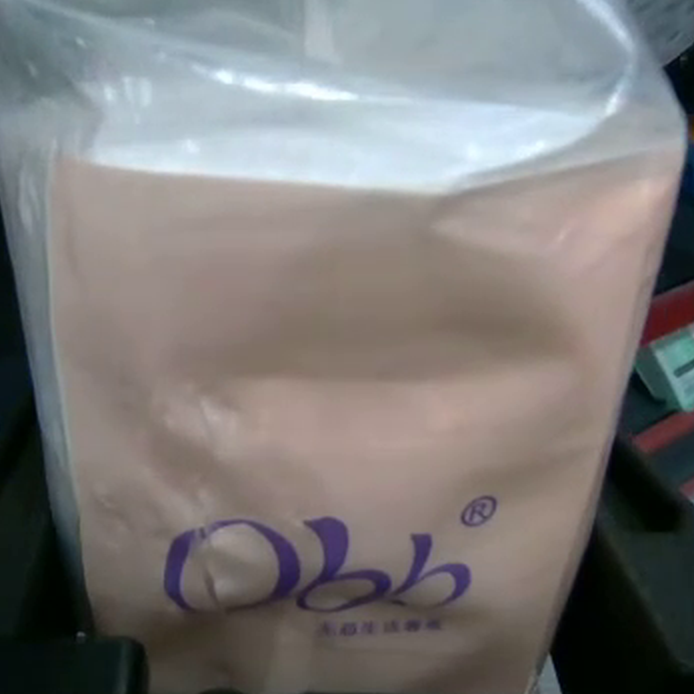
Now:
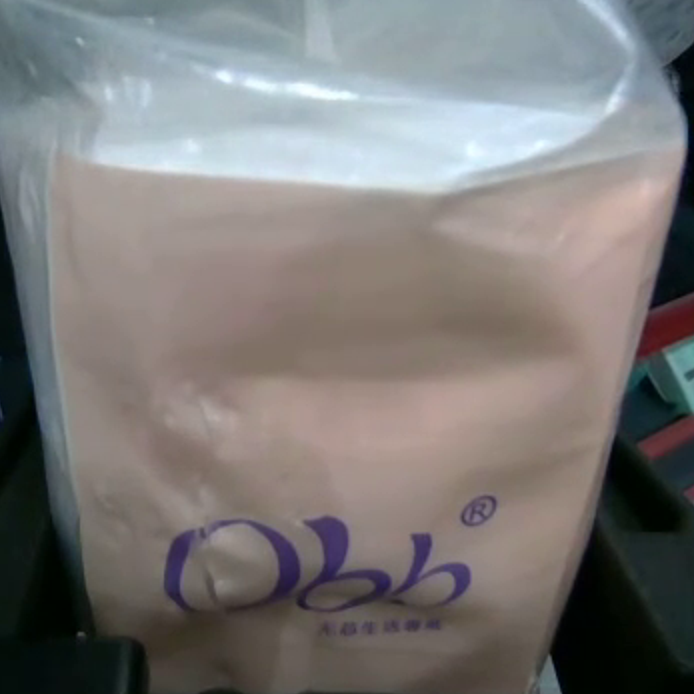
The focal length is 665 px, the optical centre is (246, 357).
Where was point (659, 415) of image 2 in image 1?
[648, 411]
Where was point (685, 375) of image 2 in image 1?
[674, 371]
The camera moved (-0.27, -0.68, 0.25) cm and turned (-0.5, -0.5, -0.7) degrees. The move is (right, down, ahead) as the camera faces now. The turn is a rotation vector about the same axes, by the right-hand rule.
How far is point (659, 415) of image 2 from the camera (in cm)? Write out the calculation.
Match in image 1: (648, 411)
Lens distortion: small
Without the rotation = (648, 411) rotated by (0.5, 0.5, 0.7) degrees = (655, 410)
Disparity in y = 410 - 415 = -5 px, too small to triangulate
Estimated depth ~ 99.0 cm
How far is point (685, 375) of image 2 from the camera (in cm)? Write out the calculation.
Match in image 1: (674, 371)
Lens distortion: small
Without the rotation = (674, 371) rotated by (0.5, 0.5, 0.7) degrees = (682, 371)
Disparity in y = 371 - 375 = -4 px, too small to triangulate
Estimated depth ~ 96.0 cm
